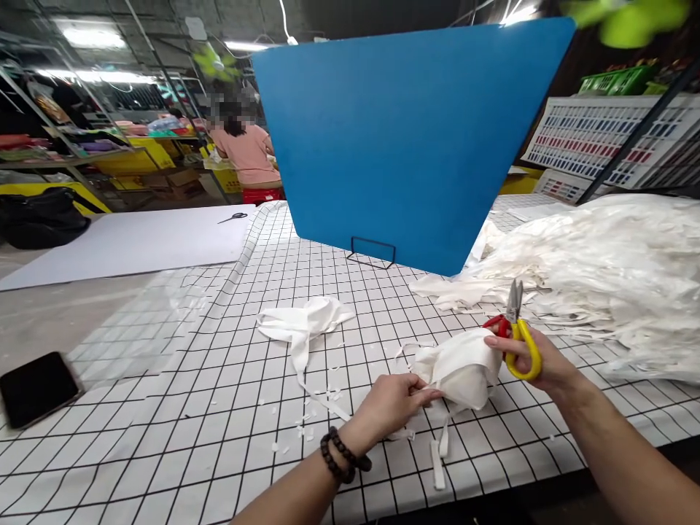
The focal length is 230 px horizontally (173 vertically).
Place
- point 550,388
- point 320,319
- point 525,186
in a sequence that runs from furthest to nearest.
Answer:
point 525,186, point 320,319, point 550,388

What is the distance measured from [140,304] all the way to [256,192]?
181.1 centimetres

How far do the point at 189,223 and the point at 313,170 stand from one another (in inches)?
27.08

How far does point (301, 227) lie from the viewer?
2.719ft

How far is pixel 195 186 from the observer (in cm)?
317.4

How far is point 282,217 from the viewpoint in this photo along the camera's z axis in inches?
41.12

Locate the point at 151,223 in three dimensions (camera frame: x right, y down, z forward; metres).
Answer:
(-0.769, -0.201, 1.014)

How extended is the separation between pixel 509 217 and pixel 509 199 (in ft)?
1.088

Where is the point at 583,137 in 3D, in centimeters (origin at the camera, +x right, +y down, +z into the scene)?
(122.6, -87.1, 105.4)

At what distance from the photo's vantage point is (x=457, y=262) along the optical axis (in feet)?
1.904

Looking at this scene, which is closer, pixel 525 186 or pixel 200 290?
pixel 200 290

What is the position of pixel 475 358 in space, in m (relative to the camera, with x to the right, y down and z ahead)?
(0.170, 0.173, 0.288)

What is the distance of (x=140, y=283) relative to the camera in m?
0.709

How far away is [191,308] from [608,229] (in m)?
1.077

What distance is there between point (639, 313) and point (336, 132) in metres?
0.824

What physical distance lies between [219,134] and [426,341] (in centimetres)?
238.2

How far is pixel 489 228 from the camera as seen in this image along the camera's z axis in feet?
2.296

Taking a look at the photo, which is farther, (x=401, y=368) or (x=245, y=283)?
(x=245, y=283)

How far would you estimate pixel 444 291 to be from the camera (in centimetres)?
57.0

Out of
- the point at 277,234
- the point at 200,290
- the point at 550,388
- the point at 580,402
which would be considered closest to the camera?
the point at 580,402

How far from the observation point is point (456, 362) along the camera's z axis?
307 mm

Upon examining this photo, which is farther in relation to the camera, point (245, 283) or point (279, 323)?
point (245, 283)

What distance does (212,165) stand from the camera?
232.1 centimetres
